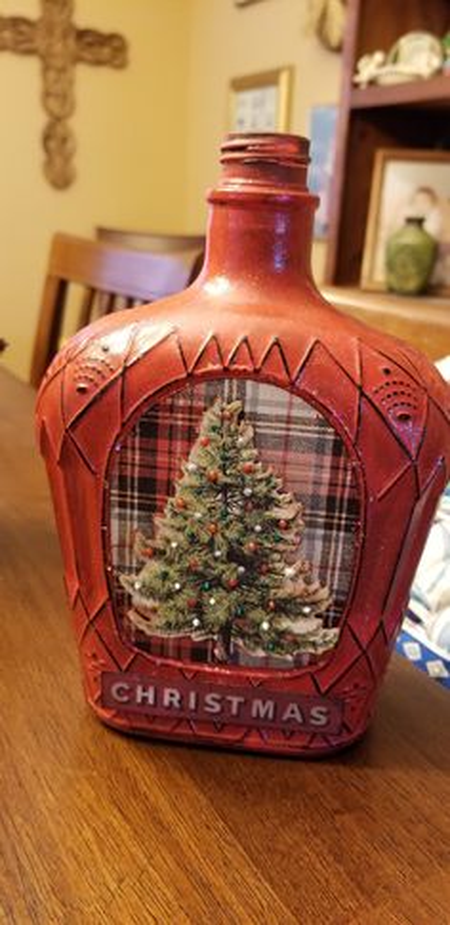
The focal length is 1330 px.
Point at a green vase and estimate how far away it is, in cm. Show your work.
Location: (410, 258)
Edge pixels: (405, 294), (416, 218)
Span in the image = √((416 - 405)² + (294 - 218)²) = 77 px
True span ≈ 16.3 cm
Distance from the camera = focal length · true span / span in the image = 1330 · 16.3 / 77 = 281.5 cm
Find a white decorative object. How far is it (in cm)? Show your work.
Location: (403, 61)
Edge pixels: (353, 79), (441, 48)
Span in the image = √((441 - 353)² + (79 - 48)²) = 93 px
True span ≈ 19.2 cm
Distance from the camera = focal length · true span / span in the image = 1330 · 19.2 / 93 = 274.6 cm
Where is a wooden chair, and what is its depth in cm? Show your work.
Location: (100, 287)
Edge pixels: (39, 317), (197, 248)
Span in the image = √((197 - 39)² + (317 - 248)²) = 172 px
True span ≈ 35.8 cm
Distance from the camera = focal length · true span / span in the image = 1330 · 35.8 / 172 = 276.8 cm
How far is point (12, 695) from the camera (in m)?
1.61
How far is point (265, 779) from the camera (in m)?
1.54
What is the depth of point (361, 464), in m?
1.50
